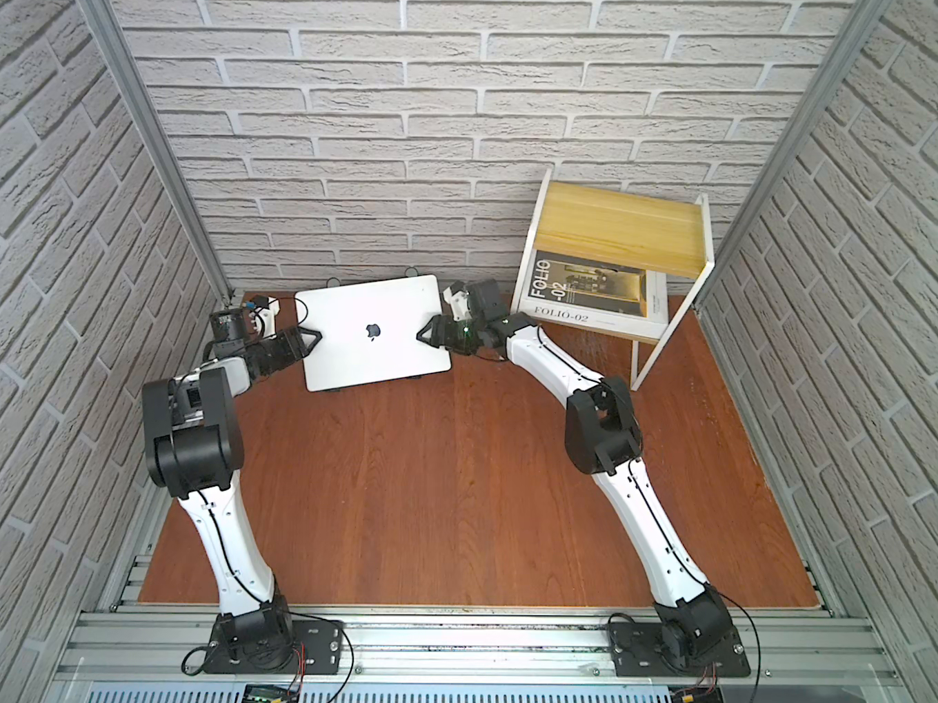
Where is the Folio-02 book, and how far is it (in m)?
(560, 288), 0.966 m
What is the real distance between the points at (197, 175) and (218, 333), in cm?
38.2
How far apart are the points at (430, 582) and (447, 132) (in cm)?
80.3
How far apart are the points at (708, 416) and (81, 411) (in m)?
1.13
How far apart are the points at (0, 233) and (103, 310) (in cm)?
21.2
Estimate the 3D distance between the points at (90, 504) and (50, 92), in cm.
61.3
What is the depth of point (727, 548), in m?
0.86
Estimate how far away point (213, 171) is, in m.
1.01
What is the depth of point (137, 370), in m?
0.91
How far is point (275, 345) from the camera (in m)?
0.94
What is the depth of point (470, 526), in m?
0.88
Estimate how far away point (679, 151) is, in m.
0.98
